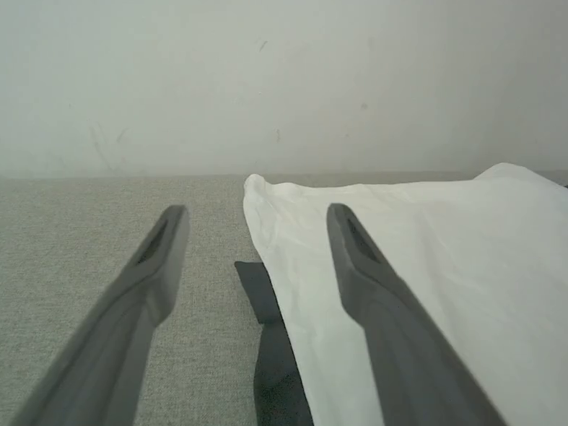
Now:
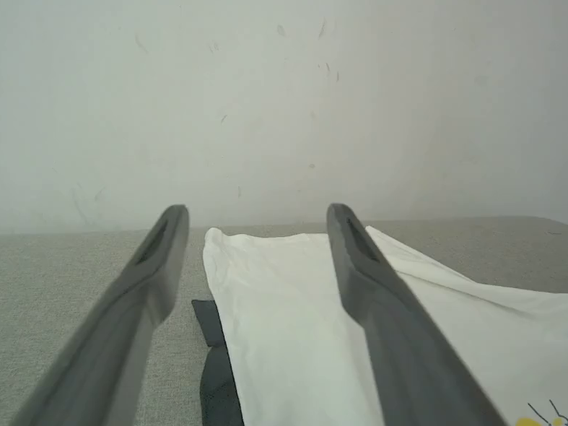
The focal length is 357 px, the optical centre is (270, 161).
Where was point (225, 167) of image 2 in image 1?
[262, 107]
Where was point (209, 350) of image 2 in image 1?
[261, 328]
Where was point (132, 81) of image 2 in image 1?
[154, 0]
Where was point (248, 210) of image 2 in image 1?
[287, 157]
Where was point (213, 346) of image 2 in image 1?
[266, 322]
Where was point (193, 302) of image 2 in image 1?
[236, 264]
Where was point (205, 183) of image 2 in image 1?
[239, 125]
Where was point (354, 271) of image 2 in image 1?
on the gripper
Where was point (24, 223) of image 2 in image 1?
[43, 167]
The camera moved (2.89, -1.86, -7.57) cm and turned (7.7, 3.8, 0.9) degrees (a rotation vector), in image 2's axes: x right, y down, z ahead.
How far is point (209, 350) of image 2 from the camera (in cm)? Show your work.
In image 1: (261, 328)
Lens distortion: small
With the camera's turn undone = (261, 328) rotated by (-7.7, -3.8, -0.9) degrees = (239, 392)
Parallax in y = 392 - 350 = 42 px
Pixels from centre = 392 - 161 = 231 px
Depth = (focal length * move down - pixels from centre * move ahead) / parallax = (357 * (-1.86) - 231 * (-7.57)) / 42 = (-664.02 - (-1748.67)) / 42 = 1084.65 / 42 = 25.8 cm
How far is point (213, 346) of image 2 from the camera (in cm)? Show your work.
In image 1: (266, 322)
Lens distortion: small
With the camera's turn undone = (266, 322) rotated by (-7.7, -3.8, -0.9) degrees = (244, 385)
Parallax in y = 385 - 346 = 39 px
Pixels from centre = 385 - 161 = 224 px
Depth = (focal length * move down - pixels from centre * move ahead) / parallax = (357 * (-1.86) - 224 * (-7.57)) / 39 = (-664.02 - (-1695.68)) / 39 = 1031.66 / 39 = 26.5 cm
